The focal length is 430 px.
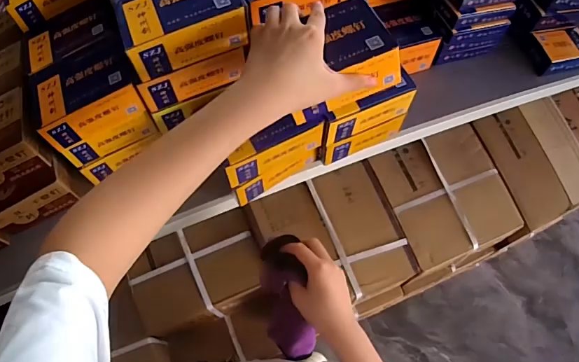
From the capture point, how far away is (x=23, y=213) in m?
0.53

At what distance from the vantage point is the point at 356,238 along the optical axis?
2.757ft

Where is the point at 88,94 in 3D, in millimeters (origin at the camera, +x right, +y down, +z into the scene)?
(-225, -104, 445)

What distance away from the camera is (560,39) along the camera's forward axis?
66.4 centimetres

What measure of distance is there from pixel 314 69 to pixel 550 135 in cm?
84.6

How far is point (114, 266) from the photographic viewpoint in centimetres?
34.9

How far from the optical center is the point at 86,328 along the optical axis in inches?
10.99

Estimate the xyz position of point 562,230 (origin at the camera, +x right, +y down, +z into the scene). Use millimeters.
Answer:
(1312, 185, 1752)

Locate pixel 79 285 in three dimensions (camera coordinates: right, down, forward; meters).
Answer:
(-0.160, 0.076, 0.292)

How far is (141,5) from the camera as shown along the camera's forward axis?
0.41 m

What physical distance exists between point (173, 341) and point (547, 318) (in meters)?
1.57

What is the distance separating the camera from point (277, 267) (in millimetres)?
550

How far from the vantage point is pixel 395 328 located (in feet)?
5.18

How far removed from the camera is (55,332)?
24.7cm
